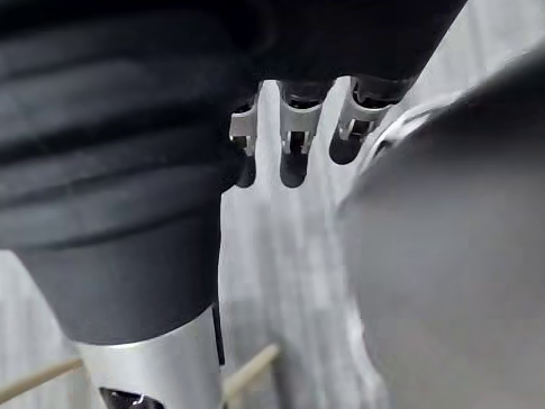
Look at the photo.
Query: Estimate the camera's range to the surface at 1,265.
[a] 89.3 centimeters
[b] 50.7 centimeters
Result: [a]
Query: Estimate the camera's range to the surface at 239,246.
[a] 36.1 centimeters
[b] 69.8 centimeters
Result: [b]
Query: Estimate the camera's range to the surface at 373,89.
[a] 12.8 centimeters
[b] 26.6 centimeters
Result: [a]
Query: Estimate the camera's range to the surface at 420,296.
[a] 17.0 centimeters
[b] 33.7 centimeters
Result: [a]
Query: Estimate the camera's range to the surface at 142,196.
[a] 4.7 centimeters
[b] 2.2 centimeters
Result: [a]
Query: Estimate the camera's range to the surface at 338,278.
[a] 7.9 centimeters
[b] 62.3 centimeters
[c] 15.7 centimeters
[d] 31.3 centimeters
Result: [b]
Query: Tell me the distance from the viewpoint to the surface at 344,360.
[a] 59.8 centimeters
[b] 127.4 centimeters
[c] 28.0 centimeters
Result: [a]
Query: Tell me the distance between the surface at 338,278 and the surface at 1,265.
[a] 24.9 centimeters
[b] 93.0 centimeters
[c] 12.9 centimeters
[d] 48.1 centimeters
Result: [b]
